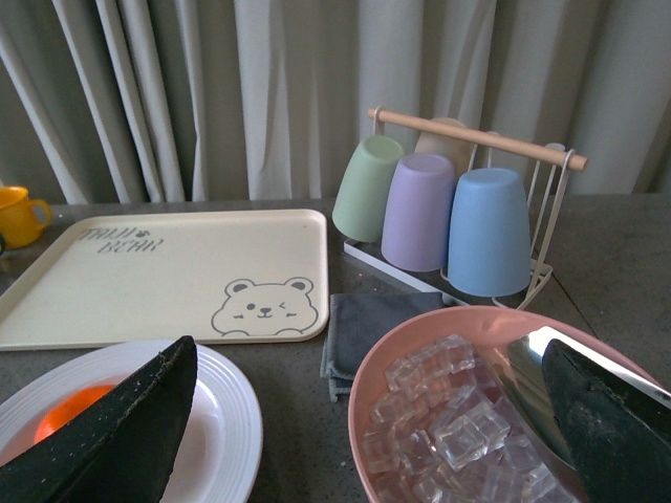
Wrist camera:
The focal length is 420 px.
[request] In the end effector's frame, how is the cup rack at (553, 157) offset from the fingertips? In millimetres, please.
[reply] right by 190 mm, down by 42 mm and forward by 299 mm
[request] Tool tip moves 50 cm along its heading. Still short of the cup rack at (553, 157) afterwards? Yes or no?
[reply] no
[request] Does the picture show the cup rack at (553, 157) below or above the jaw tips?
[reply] above
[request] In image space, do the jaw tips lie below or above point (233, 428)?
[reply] above
